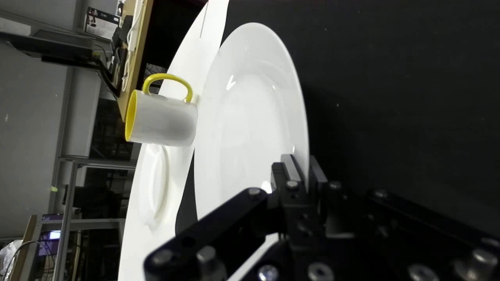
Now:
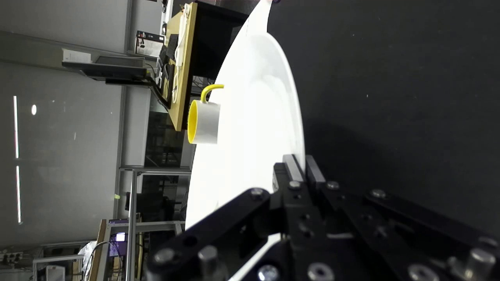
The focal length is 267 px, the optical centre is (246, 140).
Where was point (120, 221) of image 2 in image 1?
[55, 217]
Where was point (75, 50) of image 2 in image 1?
[12, 19]
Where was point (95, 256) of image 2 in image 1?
[19, 257]
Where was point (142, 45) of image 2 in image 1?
[93, 24]
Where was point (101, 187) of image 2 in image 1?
[35, 178]
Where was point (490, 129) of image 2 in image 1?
[497, 166]
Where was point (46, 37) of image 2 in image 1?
out of view
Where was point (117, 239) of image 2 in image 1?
[51, 236]
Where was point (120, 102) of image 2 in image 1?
[65, 86]
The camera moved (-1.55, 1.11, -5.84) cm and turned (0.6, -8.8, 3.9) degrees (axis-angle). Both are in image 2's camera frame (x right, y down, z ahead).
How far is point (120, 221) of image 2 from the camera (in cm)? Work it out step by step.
Match in image 1: (55, 217)
Lens distortion: small
Without the rotation = (55, 217) rotated by (-0.6, 8.8, -3.9) degrees = (116, 224)
Shift in x = 116 - 120 = -4 px, too small to triangulate
Estimated depth: about 298.3 cm
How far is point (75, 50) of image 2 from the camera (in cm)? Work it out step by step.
Match in image 1: (12, 19)
Lens distortion: small
Without the rotation = (12, 19) rotated by (-0.6, 8.8, -3.9) degrees = (71, 49)
Shift in x = 71 - 75 = -4 px, too small to triangulate
Estimated depth: about 336.2 cm
